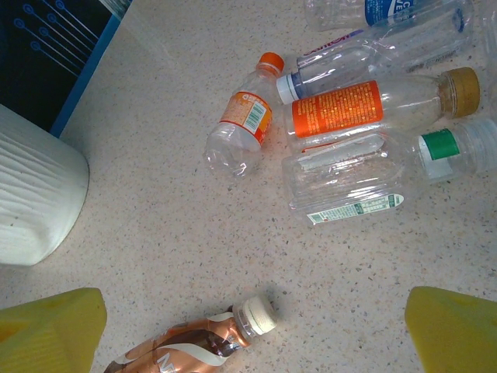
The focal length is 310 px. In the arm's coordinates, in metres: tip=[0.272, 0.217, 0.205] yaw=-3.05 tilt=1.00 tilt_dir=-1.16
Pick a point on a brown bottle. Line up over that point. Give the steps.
Brown bottle: pixel (199, 346)
Going straight down, the gripper lands at: (359, 327)
Offset right in the picture ≈ -0.125 m
Offset up in the picture ≈ -0.013 m
Picture right, in the arm's axes = (cos(yaw), sin(yaw)) = (cos(-3.05), sin(-3.05)) = (-0.996, -0.091)
Picture up, in the arm's axes = (-sin(yaw), cos(yaw)) = (0.091, -0.996)
Move = offset right × picture right + offset up × picture up = -0.125 × (-0.996, -0.091) + (-0.013) × (0.091, -0.996) = (0.123, 0.024) m
Goal = tip + move = (0.272, 0.217) + (0.123, 0.024) = (0.395, 0.241) m
Distance to move = √(0.123² + 0.024²) = 0.125 m
Lined up before the move (within 0.02 m)? 0.125 ≥ 0.02, so no
